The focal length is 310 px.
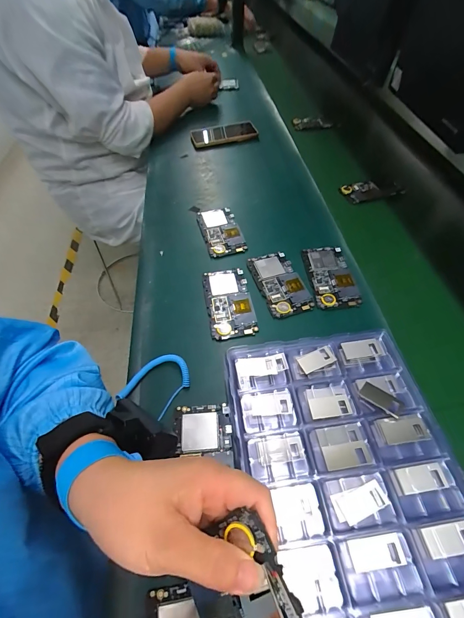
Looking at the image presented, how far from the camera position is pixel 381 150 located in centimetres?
103.9

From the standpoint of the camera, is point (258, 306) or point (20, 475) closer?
point (20, 475)

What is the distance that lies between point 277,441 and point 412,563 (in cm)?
14.1

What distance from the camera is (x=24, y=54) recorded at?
0.630m

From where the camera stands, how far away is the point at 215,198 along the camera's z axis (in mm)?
648

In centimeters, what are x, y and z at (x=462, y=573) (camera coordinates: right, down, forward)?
(19.1, 21.9, 25.9)

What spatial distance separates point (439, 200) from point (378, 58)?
1.979 ft

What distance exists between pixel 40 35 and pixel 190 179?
1.201 ft

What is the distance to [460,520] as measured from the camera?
0.272 metres

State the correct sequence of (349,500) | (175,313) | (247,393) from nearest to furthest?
(349,500) → (247,393) → (175,313)

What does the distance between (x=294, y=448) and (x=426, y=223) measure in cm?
68.5

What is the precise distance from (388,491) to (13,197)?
159.8 centimetres

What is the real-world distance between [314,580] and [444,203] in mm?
763

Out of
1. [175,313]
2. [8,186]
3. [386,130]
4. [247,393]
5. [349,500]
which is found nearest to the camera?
[349,500]

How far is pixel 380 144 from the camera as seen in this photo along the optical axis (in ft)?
3.368

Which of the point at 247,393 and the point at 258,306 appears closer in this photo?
the point at 247,393

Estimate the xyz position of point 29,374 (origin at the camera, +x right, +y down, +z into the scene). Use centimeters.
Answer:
(-18.2, 5.9, 28.1)

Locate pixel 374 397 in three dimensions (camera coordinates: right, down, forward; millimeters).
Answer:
(155, 97, 340)

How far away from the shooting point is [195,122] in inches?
31.55

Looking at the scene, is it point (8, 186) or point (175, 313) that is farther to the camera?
point (8, 186)

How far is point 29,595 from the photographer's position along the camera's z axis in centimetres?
18.8

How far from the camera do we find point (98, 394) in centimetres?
28.1

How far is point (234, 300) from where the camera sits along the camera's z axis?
470 mm
